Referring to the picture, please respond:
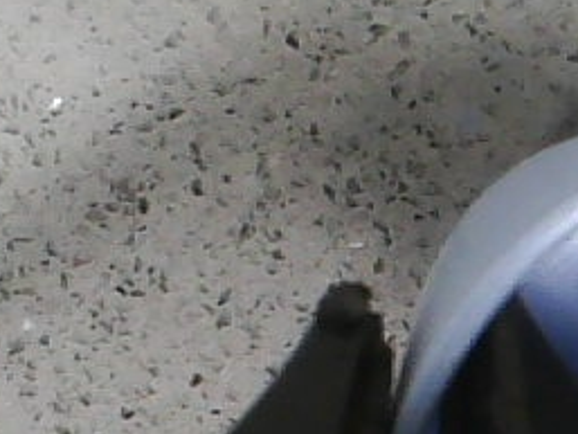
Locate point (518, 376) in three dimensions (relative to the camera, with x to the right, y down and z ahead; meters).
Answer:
(0.020, 0.014, 0.098)

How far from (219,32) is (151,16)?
1.3cm

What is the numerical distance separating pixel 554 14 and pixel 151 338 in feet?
0.320

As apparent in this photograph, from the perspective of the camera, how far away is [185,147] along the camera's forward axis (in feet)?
0.701

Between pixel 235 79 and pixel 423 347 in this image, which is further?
pixel 235 79

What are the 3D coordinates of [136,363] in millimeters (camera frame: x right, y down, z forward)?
(-28, 27, 214)

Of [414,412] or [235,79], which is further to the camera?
[235,79]

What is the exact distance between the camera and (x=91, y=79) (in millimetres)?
216

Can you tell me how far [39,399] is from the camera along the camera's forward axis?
0.217 meters

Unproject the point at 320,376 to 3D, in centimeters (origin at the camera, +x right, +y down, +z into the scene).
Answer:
(0.3, 1.4, 10.1)

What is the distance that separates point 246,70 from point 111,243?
0.041m

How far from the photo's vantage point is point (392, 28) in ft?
0.686

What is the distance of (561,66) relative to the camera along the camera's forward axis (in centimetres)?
20.5

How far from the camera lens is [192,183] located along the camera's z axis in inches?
8.41

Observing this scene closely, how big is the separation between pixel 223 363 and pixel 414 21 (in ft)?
0.242

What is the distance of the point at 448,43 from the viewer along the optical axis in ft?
0.681

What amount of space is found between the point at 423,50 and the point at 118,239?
0.223 feet

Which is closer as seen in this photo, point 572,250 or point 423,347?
point 423,347

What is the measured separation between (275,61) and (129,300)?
5.2 centimetres

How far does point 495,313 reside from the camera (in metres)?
0.108

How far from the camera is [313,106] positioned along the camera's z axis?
0.211m
